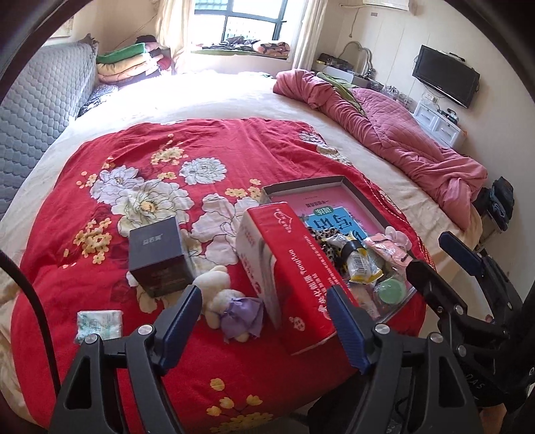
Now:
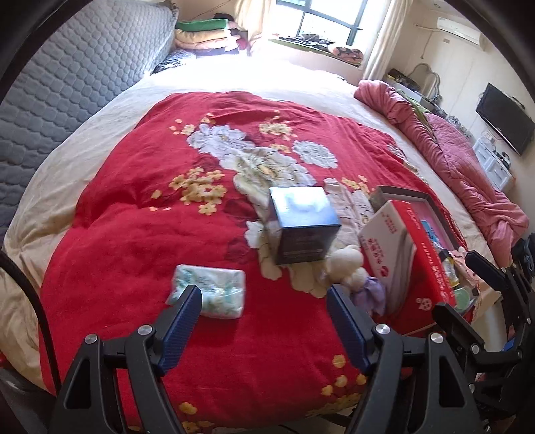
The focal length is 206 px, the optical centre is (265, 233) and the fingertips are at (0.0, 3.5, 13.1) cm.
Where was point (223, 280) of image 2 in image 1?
[105, 320]
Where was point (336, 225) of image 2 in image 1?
[180, 255]
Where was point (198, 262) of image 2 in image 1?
[93, 307]
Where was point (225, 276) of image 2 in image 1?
[106, 316]
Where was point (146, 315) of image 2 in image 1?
[69, 354]
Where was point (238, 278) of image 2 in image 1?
[115, 317]
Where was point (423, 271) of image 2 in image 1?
[288, 285]
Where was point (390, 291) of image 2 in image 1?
[267, 308]
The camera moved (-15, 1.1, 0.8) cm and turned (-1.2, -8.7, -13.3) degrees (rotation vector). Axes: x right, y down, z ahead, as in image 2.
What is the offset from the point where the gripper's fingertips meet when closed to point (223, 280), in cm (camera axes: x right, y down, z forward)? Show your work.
In image 1: (105, 320)
Lens distortion: too large to triangulate
Depth ≈ 21.0 cm
Right of the camera ≈ -4.4 cm
Down from the camera ≈ 4.9 cm
Offset = (right, down, depth) − fingertips = (-4.4, 4.9, 21.0) − (0.0, 3.5, 13.1) = (-4.4, 1.4, 7.9) cm
Between the fingers? no
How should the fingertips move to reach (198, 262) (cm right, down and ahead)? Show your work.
In image 1: (93, 307)
Lens distortion: too large to triangulate
Depth ≈ 23.2 cm
Right of the camera ≈ -7.9 cm
Down from the camera ≈ 3.5 cm
Offset = (right, down, depth) − fingertips = (-7.9, 3.5, 23.2) − (0.0, 3.5, 13.1) = (-7.9, 0.0, 10.1) cm
Between the fingers? no
